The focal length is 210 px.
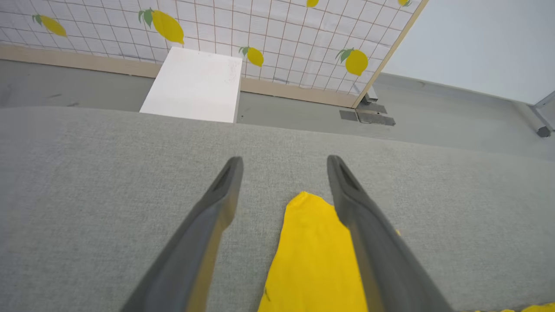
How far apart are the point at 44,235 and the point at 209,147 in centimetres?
15.3

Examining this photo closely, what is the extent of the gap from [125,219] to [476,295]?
0.332 metres

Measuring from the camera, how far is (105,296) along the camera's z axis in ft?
0.462

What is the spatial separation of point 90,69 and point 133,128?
70.5 centimetres

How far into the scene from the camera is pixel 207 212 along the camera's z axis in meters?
0.073

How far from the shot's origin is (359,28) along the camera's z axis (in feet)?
1.992

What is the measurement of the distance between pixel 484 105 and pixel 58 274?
167.4 cm

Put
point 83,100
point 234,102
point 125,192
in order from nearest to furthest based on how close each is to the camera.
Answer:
point 125,192
point 234,102
point 83,100

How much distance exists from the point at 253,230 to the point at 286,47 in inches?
23.80

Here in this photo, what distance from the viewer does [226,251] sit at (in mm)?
173

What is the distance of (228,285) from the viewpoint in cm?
16.0

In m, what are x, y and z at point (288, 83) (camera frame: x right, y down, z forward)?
(0.043, -0.235, 0.764)

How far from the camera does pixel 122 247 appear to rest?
0.161 m

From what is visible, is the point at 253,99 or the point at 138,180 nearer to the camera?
the point at 138,180

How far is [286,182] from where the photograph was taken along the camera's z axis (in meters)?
0.226

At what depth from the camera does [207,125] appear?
0.855 ft

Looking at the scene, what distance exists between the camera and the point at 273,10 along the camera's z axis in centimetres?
56.4

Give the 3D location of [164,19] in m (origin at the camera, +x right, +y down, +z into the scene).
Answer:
(-0.312, -0.358, 0.572)

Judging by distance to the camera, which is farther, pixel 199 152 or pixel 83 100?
pixel 83 100

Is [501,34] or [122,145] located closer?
[122,145]

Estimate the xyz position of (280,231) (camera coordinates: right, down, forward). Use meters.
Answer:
(0.003, 0.076, 0.192)

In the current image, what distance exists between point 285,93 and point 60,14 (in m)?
0.705

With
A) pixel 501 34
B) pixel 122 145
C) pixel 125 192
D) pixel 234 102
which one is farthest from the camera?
pixel 501 34
